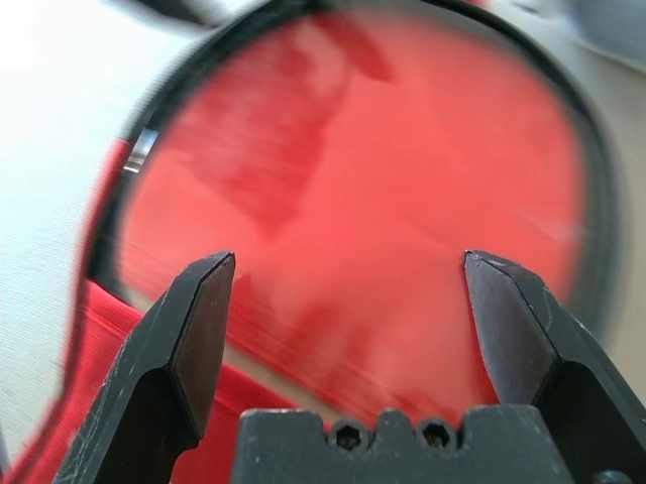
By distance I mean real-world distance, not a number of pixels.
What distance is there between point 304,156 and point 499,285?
0.083 metres

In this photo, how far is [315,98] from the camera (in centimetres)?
15.9

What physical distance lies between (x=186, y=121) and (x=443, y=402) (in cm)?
14.3

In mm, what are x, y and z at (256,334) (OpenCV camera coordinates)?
(-20, 31, 133)

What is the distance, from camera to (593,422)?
73 mm

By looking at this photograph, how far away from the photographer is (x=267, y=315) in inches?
5.22

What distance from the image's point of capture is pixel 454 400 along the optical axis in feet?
0.395

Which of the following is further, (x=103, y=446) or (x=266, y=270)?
(x=266, y=270)

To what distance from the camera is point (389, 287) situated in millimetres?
132

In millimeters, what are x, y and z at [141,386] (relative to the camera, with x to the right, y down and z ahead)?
(-32, 27, 73)

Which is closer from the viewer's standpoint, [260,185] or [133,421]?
[133,421]

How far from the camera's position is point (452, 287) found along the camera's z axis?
132 millimetres

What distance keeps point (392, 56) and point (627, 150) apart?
0.094 metres

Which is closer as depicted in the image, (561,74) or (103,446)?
(103,446)

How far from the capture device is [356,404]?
0.121 metres

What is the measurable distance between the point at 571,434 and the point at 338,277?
75 millimetres

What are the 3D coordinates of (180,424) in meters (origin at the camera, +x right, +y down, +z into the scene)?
(-0.030, 0.040, 0.086)

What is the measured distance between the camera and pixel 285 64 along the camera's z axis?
16.8 cm

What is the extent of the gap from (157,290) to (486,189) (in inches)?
4.90

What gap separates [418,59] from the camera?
160 millimetres

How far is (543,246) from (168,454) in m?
0.124
